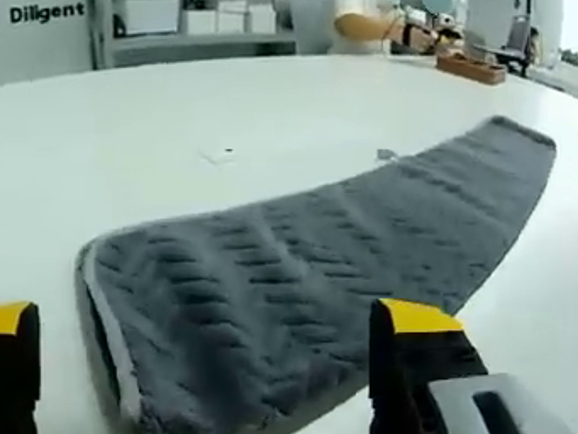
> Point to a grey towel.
(x=329, y=268)
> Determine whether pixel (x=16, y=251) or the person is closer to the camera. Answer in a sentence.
The closer one is pixel (x=16, y=251).
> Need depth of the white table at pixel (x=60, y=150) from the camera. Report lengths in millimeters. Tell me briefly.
Roughly 364 millimeters from the viewpoint.
